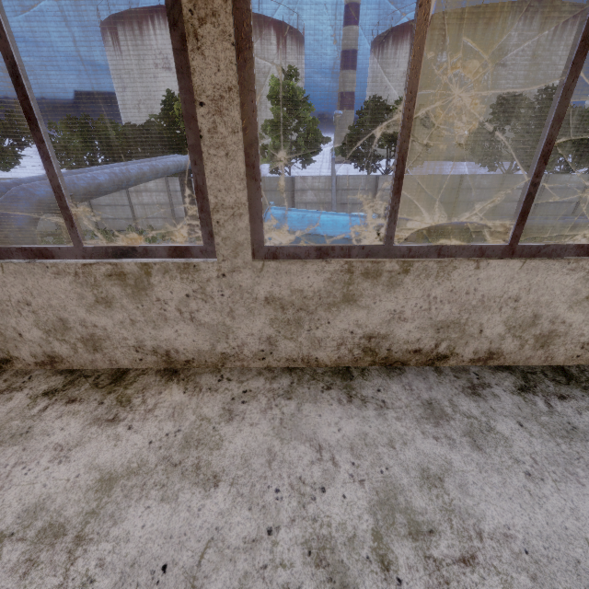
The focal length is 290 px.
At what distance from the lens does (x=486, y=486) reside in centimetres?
137

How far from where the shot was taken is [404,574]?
1.09 m

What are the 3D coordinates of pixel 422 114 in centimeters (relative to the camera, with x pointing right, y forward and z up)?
(956, 2192, 1339)

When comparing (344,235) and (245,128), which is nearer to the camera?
(245,128)

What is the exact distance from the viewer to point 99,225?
2173cm

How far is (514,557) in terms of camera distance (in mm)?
1137

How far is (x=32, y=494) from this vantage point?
135 cm

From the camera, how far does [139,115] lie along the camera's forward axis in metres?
75.4

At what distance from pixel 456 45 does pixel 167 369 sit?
9549 cm

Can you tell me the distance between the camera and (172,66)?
67.3 m

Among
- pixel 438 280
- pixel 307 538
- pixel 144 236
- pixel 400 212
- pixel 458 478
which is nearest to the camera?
pixel 307 538

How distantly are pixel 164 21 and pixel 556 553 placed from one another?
91.4m

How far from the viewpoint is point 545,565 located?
1114 millimetres

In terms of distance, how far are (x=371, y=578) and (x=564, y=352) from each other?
1951 millimetres

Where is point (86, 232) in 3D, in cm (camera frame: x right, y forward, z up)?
(-1536, 2170, 458)

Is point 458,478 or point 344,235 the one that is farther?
point 344,235

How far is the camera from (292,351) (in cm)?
201

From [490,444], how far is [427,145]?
2597 cm

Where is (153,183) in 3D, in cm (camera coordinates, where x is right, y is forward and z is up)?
(-978, 2039, 768)

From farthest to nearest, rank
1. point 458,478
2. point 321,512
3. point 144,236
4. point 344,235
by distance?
1. point 144,236
2. point 344,235
3. point 458,478
4. point 321,512

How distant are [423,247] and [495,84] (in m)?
94.5

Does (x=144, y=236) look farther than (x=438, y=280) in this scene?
Yes

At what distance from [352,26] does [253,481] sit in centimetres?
8422
